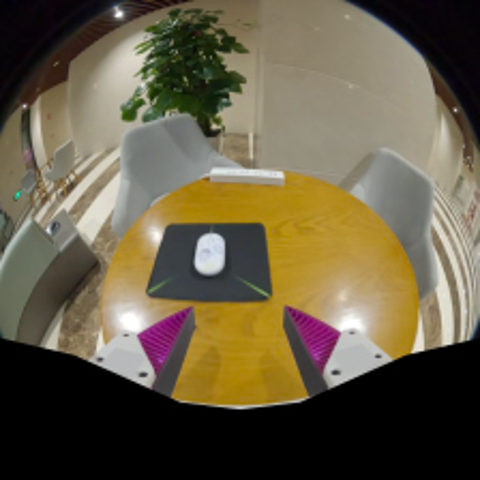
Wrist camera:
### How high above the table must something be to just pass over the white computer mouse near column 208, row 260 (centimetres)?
It reaches 3.0 cm.

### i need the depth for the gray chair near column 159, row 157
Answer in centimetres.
It's 95.8 cm away.

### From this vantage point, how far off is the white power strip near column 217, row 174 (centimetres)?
Somewhere near 56.9 cm.

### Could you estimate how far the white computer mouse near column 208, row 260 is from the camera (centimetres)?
About 35.5 cm.

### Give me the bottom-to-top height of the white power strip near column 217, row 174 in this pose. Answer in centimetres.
It stands 3.2 cm high.

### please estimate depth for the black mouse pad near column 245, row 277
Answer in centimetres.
It's 36.1 cm away.

